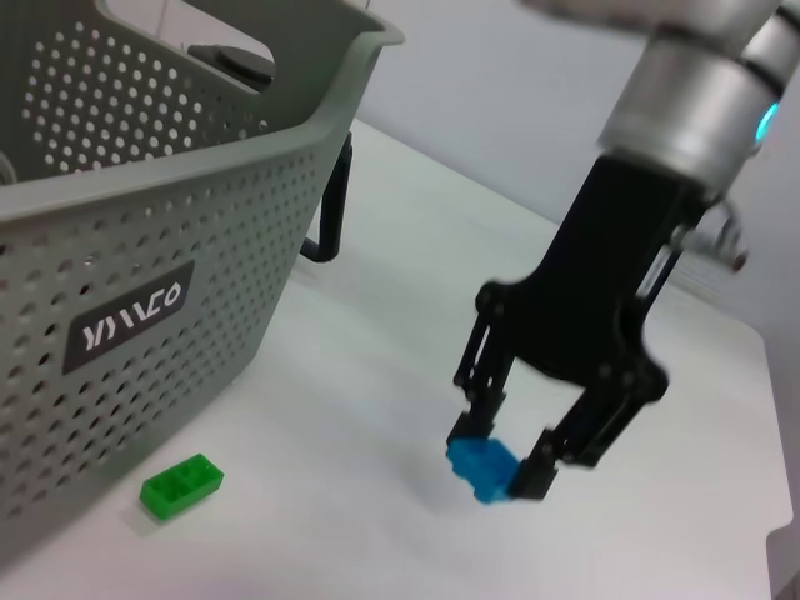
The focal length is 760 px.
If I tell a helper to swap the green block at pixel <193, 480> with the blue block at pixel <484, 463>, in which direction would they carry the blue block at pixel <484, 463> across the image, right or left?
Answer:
Left.
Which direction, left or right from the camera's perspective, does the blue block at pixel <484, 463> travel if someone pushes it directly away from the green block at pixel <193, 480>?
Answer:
Right.
